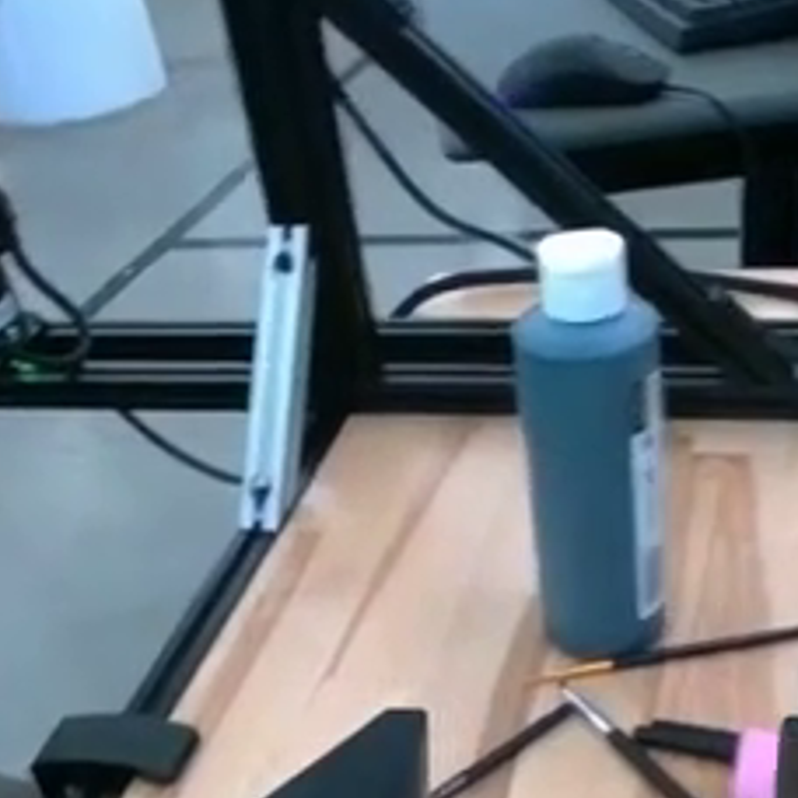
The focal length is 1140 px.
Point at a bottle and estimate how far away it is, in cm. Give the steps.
Position in the image: (586, 337)
Edge pixels: (528, 447), (661, 440)
Size in the image = √((661 - 528)² + (447 - 440)²) = 133 px
True size ≈ 4.6 cm
Depth = focal length · true size / size in the image = 1140 · 4.6 / 133 = 39.4 cm
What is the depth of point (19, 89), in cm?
391.9
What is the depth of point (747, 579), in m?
0.477
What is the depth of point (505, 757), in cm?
41.0
